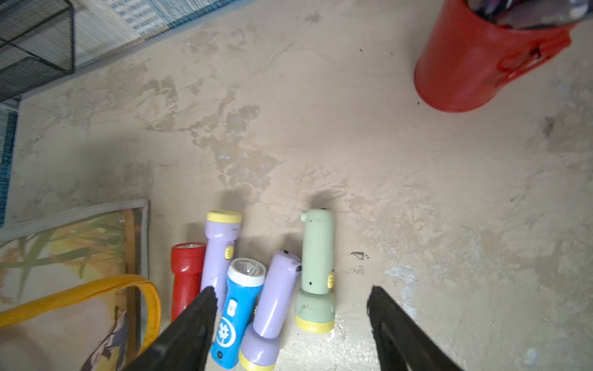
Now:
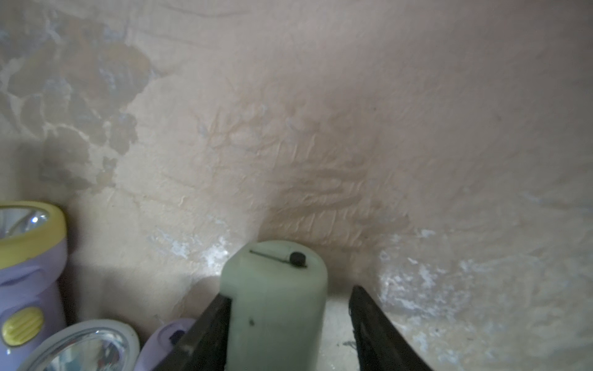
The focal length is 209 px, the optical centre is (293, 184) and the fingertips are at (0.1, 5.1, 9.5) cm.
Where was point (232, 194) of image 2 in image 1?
[303, 198]
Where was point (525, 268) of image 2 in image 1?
[406, 209]
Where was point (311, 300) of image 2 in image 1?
[329, 220]
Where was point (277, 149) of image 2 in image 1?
[318, 181]
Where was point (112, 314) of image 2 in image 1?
[251, 259]
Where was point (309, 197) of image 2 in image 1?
[330, 195]
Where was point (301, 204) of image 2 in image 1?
[327, 197]
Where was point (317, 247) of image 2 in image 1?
[334, 211]
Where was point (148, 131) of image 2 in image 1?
[274, 181]
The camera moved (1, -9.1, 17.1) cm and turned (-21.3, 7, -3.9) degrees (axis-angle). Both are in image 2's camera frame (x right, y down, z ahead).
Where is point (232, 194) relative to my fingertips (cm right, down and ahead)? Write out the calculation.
Match in image 1: (303, 198)
Lens distortion: small
Corrected for the turn = (303, 198) rotated by (21.3, -7, 3.9) degrees = (279, 118)
Disparity in y = 118 - 194 = -76 px
Pixels from centre = 118 - 184 = -66 px
Depth = (focal length * move down - pixels from centre * move ahead) / disparity = (209 * (-9.1) - (-66) * 17.1) / (-76) = (-1901.9 - (-1128.6)) / (-76) = -773.3 / (-76) = 10.2 cm
Right of the camera = (x - centre x) * depth / focal length = (232 - 293) * 10.2 / 209 = -3.0 cm
Down from the camera = (y - centre y) * depth / focal length = (194 - 184) * 10.2 / 209 = 0.5 cm
Offset = (right, down, depth) - fingertips = (-3.0, 0.5, 10.2) - (0.1, 5.1, 9.5) = (-3.1, -4.6, 0.7) cm
Would closing now pinch that exact spot? no
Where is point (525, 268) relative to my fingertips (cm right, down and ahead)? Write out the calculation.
Match in image 1: (406, 209)
Lens distortion: small
Corrected for the turn = (406, 209) rotated by (21.3, -7, 3.9) degrees = (377, 137)
Disparity in x = 377 - 525 = -148 px
Pixels from centre = 377 - 293 = 84 px
Depth = (focal length * move right - pixels from centre * move ahead) / disparity = (209 * 1 - 84 * 17.1) / (-148) = (209 - 1436.4) / (-148) = -1227.4 / (-148) = 8.3 cm
Right of the camera ~ 9.3 cm
Down from the camera ~ 3.2 cm
Offset = (right, down, depth) - fingertips = (9.3, 3.2, 8.3) - (0.1, 5.1, 9.5) = (9.2, -1.9, -1.2) cm
Would closing now pinch that exact spot? no
